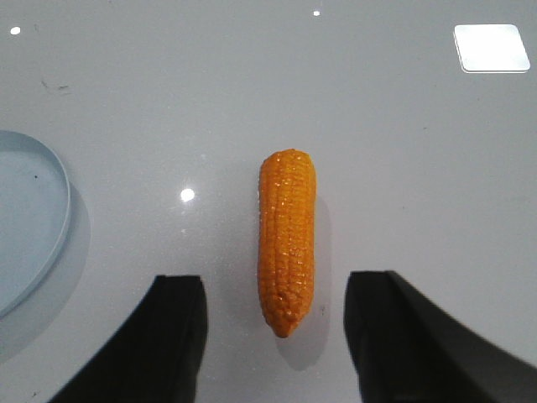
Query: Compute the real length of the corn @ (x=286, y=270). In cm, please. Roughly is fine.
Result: Probably 13 cm.
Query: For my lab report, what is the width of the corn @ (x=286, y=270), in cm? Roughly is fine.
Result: Close to 4 cm.
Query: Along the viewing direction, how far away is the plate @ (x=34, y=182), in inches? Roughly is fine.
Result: I'd say 14 in.
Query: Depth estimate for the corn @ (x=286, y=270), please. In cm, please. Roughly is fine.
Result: 27 cm.
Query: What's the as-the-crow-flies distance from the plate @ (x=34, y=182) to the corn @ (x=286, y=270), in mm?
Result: Just about 238 mm.
